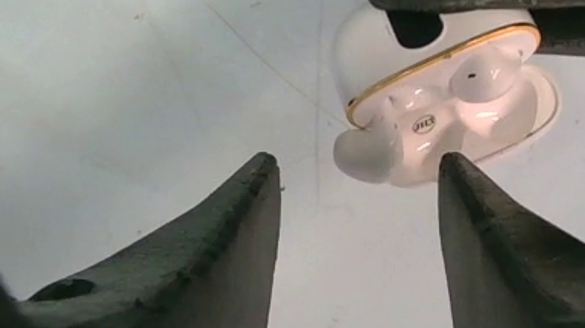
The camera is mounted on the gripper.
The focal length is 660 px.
Operator: Taking x to grow rightward, would the offset dx = x_centre - x_object for the white charging case at pixel 409,116 be negative or positive?
A: negative
B: positive
Robot: A
Operator: To push the earbud at pixel 485,75 off the nearer of the photo's left and right edges, which side of it do I poke, left or right?
A: left
B: right
Robot: A
